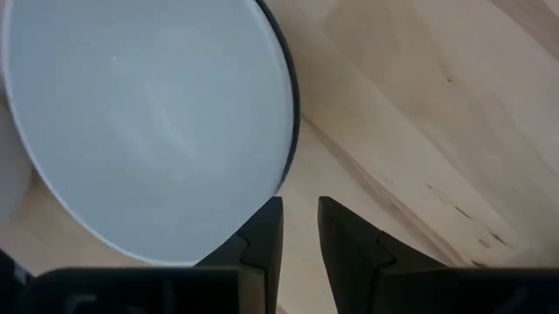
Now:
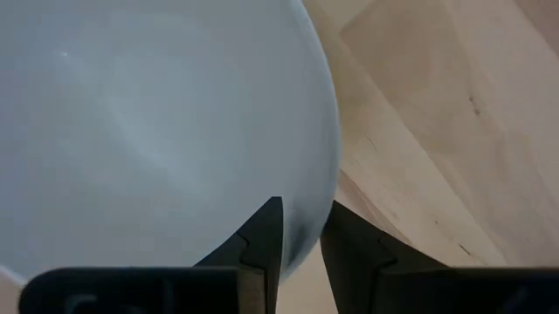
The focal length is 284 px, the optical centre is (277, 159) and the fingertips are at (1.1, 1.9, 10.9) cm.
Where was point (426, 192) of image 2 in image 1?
[416, 158]
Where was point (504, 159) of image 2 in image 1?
[485, 121]
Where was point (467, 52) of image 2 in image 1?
[431, 29]
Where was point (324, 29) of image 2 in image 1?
[303, 23]
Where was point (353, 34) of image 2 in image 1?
[329, 25]
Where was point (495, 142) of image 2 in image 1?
[473, 106]
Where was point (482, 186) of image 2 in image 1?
[468, 149]
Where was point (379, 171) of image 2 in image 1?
[368, 141]
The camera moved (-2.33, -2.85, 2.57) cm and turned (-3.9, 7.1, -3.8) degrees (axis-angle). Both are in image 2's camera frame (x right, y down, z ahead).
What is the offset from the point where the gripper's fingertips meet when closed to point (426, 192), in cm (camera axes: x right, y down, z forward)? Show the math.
In image 1: (416, 158)
Lens distortion: small
Corrected for the turn = (416, 158) rotated by (3.9, -7.1, 3.8) degrees = (375, 147)
Shift in x = 375 - 426 = -51 px
Pixels from centre = 375 - 277 = 98 px
Depth = (focal length * move right - pixels from centre * move ahead) / shift = (284 * (-2.33) - 98 * 2.57) / (-51) = (-661.72 - 251.86) / (-51) = -913.58 / (-51) = 17.9 cm
Right of the camera = (x - centre x) * depth / focal length = (426 - 277) * 17.9 / 284 = 9.4 cm
Down from the camera = (y - centre y) * depth / focal length = (192 - 159) * 17.9 / 284 = 2.1 cm
Offset = (right, down, depth) - fingertips = (9.4, 2.1, 17.9) - (1.1, 1.9, 10.9) = (8.3, 0.2, 7.0) cm
Between the fingers? no
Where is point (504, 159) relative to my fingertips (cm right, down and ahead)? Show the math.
In image 1: (485, 121)
Lens distortion: small
Corrected for the turn = (485, 121) rotated by (3.9, -7.1, 3.8) degrees = (439, 117)
Shift in x = 439 - 504 = -65 px
Pixels from centre = 439 - 277 = 162 px
Depth = (focal length * move right - pixels from centre * move ahead) / shift = (284 * (-2.33) - 162 * 2.57) / (-65) = (-661.72 - 416.34) / (-65) = -1078.06 / (-65) = 16.6 cm
Right of the camera = (x - centre x) * depth / focal length = (504 - 277) * 16.6 / 284 = 13.3 cm
Down from the camera = (y - centre y) * depth / focal length = (159 - 159) * 16.6 / 284 = 0.0 cm
Offset = (right, down, depth) - fingertips = (13.3, 0.0, 16.6) - (1.1, 1.9, 10.9) = (12.2, -1.9, 5.7) cm
Between the fingers? no
